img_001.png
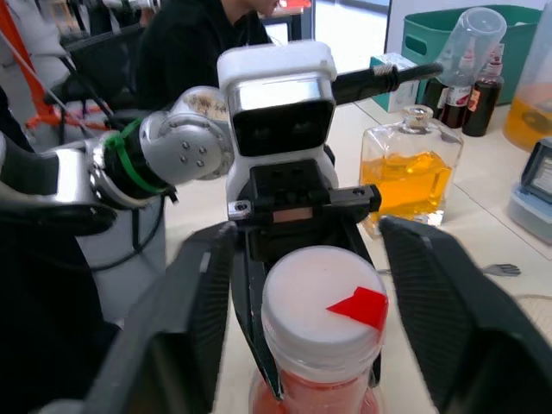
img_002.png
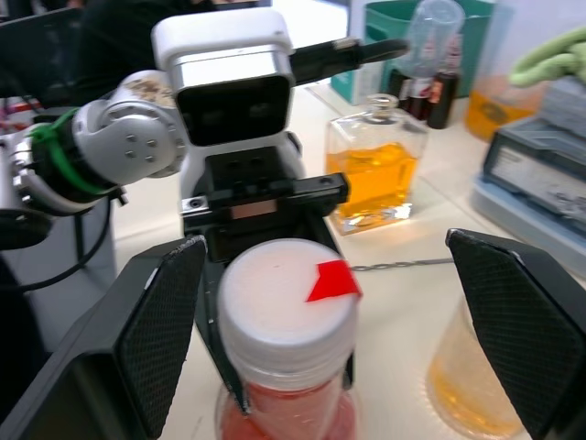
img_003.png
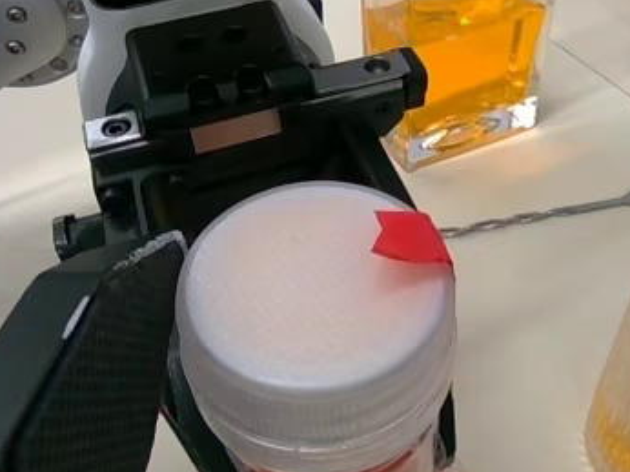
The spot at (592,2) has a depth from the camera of 50.7cm.
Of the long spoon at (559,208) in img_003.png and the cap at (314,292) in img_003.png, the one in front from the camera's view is the cap.
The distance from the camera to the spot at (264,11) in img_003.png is 15.2cm.
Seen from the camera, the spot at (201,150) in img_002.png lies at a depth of 14.9cm.
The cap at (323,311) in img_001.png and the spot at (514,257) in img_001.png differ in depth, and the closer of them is the cap at (323,311) in img_001.png.
